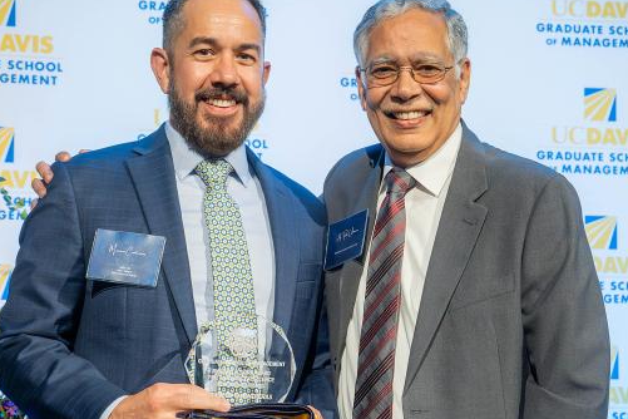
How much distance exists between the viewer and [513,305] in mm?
2242

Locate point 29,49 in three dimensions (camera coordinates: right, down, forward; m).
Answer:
(-1.00, -0.56, 3.76)

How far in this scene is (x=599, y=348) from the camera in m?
2.20

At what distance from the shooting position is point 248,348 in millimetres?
1945

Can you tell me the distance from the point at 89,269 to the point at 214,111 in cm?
44

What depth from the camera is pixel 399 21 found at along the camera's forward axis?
7.88 feet

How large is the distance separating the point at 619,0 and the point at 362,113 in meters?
1.16

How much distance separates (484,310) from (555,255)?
18 centimetres

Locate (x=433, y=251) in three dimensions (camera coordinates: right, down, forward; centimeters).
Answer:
(25, 9, 229)

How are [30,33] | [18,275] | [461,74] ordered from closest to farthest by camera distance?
[18,275]
[461,74]
[30,33]

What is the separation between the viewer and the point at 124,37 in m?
3.86

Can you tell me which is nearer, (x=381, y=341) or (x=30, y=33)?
(x=381, y=341)

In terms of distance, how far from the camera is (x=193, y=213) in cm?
221

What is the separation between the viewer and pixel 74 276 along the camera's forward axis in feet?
6.76

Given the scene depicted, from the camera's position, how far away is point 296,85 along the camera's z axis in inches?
157

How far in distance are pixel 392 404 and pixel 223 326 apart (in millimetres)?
425

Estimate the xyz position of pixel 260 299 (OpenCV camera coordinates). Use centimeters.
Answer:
(-11, 18, 214)

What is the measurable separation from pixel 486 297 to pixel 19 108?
208 cm

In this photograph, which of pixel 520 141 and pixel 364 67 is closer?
pixel 364 67

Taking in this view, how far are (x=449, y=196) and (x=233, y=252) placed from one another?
508 millimetres

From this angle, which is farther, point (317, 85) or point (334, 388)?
point (317, 85)

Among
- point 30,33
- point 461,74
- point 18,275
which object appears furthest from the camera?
point 30,33

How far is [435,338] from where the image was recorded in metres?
2.24
